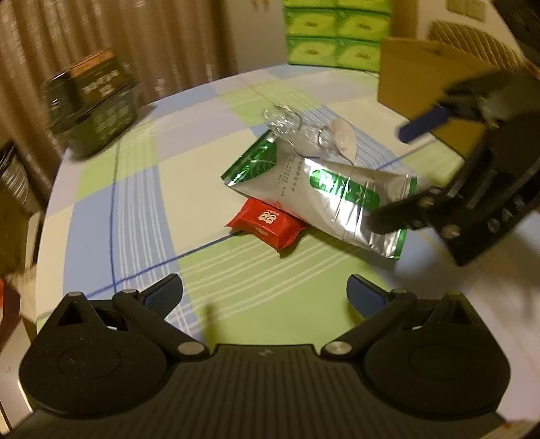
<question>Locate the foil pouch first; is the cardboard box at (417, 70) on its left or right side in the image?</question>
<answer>right</answer>
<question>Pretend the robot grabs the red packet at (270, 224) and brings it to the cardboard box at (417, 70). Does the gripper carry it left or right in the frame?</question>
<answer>right</answer>
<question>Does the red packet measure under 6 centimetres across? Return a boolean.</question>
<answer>true</answer>
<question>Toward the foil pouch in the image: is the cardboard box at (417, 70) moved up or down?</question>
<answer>down</answer>
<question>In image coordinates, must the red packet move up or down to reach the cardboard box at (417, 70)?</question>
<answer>up</answer>
